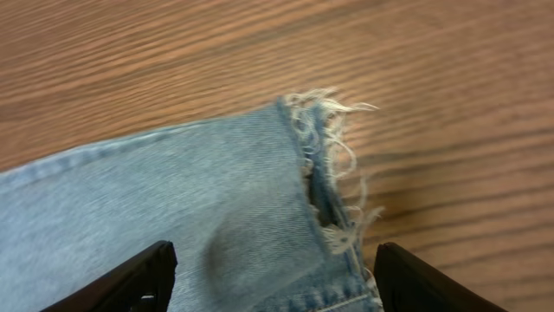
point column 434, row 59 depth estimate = 14.3 centimeters
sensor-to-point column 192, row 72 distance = 17.2 centimeters
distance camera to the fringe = 14.7 centimeters
